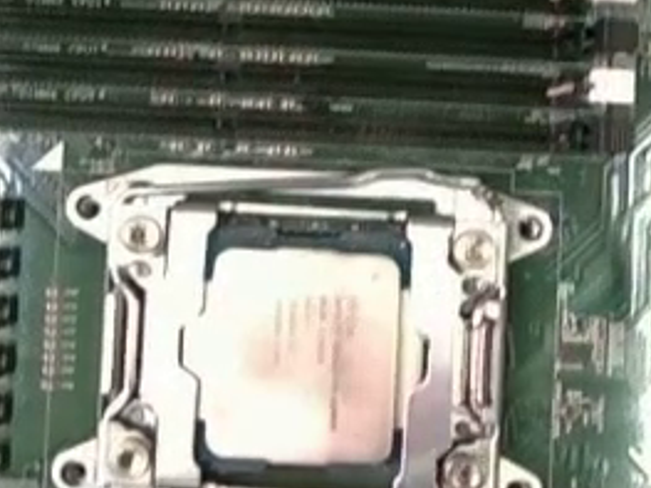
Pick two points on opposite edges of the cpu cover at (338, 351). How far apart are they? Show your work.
Actual span ≈ 8.1 cm
Endpoints: (111, 344), (502, 357)
Span in the image = √((502 − 111)² + (357 − 344)²) = 391 px
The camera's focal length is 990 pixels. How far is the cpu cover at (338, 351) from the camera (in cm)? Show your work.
Distance = focal length × actual span ÷ span in the image = 990 × 8.1 ÷ 391 = 20.5 cm
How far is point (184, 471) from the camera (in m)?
0.20
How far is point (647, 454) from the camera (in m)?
0.21
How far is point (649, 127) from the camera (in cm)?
21.2
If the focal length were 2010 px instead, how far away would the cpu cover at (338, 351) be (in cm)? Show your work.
Distance = focal length × actual span ÷ span in the image = 2010 × 8.1 ÷ 391 = 41.6 cm
